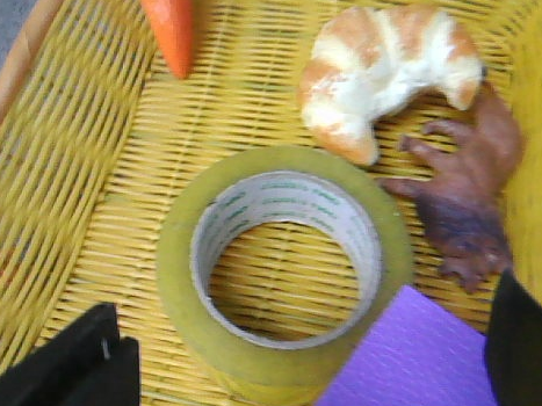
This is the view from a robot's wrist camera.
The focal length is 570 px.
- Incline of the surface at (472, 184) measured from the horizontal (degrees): 7
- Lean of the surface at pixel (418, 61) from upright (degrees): 44
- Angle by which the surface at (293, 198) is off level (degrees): 88
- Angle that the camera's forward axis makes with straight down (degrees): 29
